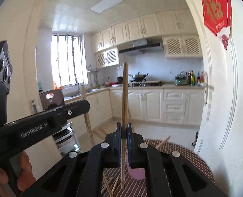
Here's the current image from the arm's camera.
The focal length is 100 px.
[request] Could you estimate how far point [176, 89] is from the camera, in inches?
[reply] Looks like 59.9 in.
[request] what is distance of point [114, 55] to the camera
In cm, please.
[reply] The depth is 228.7 cm.
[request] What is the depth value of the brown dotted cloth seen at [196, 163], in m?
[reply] The brown dotted cloth seen at [196, 163] sits about 0.250 m away.
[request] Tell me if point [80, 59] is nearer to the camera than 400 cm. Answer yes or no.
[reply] Yes
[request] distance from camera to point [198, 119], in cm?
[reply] Approximately 138.6 cm.
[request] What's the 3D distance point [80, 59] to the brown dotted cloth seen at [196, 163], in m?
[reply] About 2.751 m.
